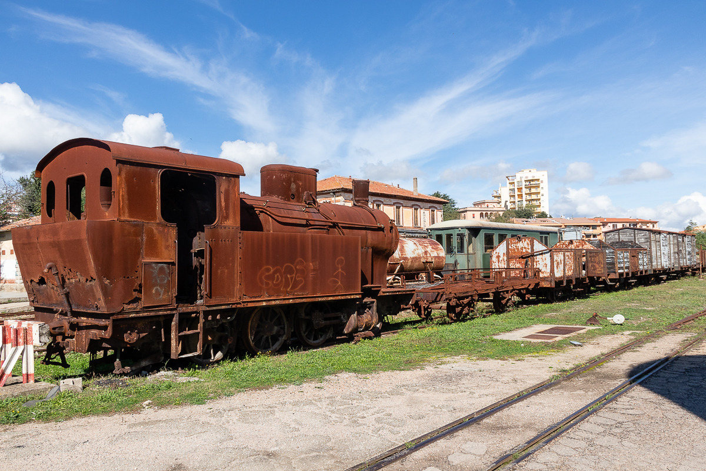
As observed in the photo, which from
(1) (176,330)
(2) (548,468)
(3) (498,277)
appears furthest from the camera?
(3) (498,277)

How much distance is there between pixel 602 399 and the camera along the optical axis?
5.95 metres

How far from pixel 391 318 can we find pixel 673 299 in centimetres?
1191

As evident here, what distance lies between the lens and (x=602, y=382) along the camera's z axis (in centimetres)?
676

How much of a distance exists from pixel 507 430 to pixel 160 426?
3.60m

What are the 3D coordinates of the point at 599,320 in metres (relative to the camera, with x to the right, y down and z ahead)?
(6.58, 2.27, 12.91)

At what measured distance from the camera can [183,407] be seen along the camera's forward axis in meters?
5.73

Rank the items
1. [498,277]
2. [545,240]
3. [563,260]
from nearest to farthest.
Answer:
1. [498,277]
2. [563,260]
3. [545,240]

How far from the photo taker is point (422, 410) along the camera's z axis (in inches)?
221

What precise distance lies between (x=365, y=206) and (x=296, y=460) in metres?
7.86

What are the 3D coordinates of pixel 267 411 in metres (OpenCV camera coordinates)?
(-0.99, 2.03, 5.60)

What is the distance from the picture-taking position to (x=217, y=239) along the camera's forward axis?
24.3ft

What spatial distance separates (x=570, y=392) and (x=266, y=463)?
13.7ft

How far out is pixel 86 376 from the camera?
280 inches

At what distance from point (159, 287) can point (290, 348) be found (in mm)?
3111

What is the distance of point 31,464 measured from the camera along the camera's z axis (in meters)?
4.12

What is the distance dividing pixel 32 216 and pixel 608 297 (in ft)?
103

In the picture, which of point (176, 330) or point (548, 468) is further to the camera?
point (176, 330)

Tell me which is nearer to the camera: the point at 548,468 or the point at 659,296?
the point at 548,468

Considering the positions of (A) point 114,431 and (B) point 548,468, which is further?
(A) point 114,431

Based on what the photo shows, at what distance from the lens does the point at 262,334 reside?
853cm

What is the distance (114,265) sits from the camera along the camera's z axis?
629cm

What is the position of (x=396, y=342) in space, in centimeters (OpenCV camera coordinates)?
(90, 222, 1005)
